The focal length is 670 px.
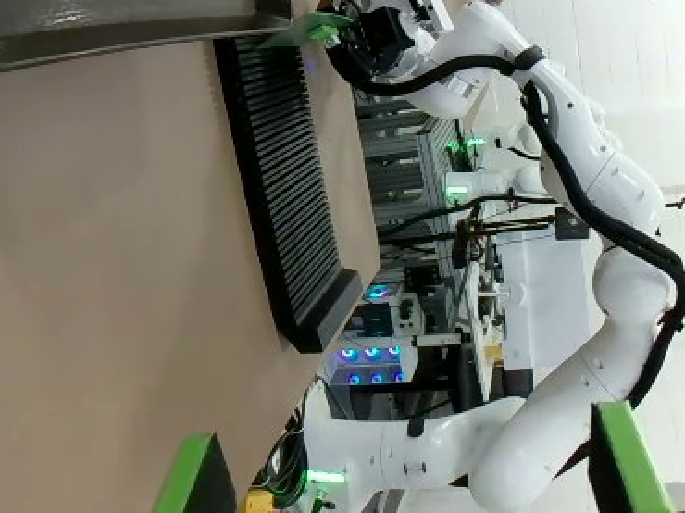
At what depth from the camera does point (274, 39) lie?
737mm

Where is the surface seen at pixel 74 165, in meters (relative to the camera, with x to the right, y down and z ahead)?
(-0.189, -0.063, 0.446)

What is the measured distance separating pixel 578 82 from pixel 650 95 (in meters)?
0.482

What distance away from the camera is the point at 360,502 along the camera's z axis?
3.442 ft

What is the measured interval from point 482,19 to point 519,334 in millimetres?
2104

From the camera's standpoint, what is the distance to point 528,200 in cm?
250.1

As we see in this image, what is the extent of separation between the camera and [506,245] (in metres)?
2.719

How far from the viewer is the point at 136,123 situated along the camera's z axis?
1.698 ft

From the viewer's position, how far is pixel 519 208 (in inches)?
105.67

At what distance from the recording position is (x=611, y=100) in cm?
397.9

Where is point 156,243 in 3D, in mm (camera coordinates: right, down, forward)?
(-152, -10, 536)

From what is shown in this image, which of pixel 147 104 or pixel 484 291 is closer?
pixel 147 104

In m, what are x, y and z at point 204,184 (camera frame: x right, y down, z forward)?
(-0.129, -0.066, 0.613)

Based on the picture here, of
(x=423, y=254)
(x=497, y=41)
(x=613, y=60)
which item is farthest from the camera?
(x=613, y=60)

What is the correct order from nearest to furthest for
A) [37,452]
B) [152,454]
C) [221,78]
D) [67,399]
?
[37,452], [67,399], [152,454], [221,78]

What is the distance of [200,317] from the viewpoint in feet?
1.945

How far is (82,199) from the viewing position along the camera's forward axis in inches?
17.74

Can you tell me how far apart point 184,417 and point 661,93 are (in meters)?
4.129

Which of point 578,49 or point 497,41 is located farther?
point 578,49

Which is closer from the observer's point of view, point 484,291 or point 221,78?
point 221,78

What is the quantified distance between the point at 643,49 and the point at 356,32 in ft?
11.949

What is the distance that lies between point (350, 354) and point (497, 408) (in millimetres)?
2046

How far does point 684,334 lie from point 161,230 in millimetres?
4718
